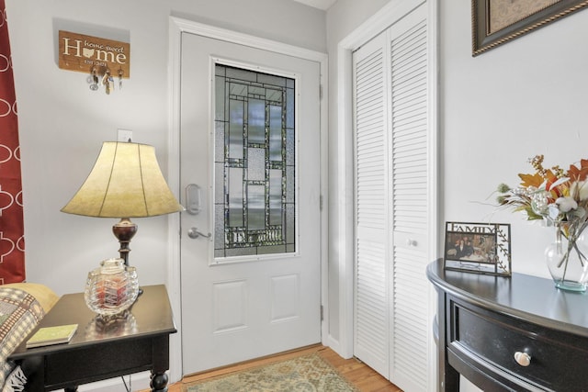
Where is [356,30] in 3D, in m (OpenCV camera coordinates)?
(0.41, -1.10, 2.08)

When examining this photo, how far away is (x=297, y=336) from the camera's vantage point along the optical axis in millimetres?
2324

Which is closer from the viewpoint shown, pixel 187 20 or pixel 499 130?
pixel 499 130

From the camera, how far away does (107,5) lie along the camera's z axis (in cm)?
181

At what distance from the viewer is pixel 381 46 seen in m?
1.96

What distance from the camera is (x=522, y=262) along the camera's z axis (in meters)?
1.18

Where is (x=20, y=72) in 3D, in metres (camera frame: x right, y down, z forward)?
(-1.43, -0.64, 1.64)

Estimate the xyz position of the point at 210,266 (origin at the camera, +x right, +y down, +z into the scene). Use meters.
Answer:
(-0.54, 0.46, 2.06)

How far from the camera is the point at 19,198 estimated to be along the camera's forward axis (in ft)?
5.28

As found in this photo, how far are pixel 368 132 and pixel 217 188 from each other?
1070 mm

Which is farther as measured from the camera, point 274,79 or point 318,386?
point 274,79

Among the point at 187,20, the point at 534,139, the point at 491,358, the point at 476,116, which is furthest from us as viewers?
the point at 187,20

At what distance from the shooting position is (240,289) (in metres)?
2.15

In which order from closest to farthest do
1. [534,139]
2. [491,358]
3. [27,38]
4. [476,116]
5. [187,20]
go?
[491,358] < [534,139] < [476,116] < [27,38] < [187,20]

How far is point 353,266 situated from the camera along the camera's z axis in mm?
2227

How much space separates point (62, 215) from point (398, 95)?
200cm

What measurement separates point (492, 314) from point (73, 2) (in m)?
2.40

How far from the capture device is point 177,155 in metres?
1.96

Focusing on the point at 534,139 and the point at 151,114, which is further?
the point at 151,114

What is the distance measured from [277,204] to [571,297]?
169cm

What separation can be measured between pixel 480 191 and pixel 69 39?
2.23m

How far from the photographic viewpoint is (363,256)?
2.14 meters

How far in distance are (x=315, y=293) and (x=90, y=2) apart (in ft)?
7.67
